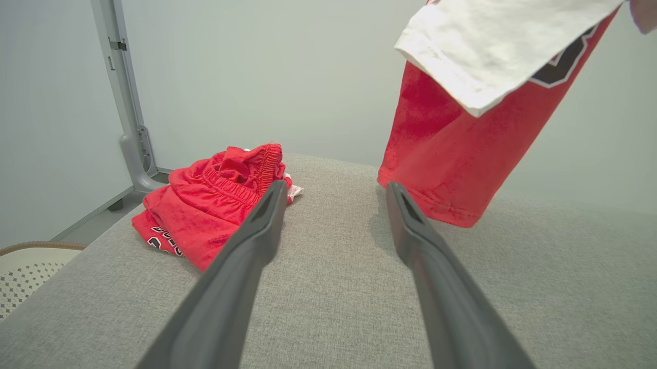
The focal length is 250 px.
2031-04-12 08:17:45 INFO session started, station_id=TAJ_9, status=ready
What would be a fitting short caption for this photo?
Robot gripper handling laundry

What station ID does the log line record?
TAJ_9

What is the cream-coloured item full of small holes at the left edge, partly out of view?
A perforated basket or bin

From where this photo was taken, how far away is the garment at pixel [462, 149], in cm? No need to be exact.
Looking through the camera, the garment at pixel [462, 149] is about 23 cm away.

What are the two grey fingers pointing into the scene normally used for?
Gripping and picking things up

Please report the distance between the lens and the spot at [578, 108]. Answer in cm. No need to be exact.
In camera coordinates, the spot at [578, 108] has a depth of 64 cm.

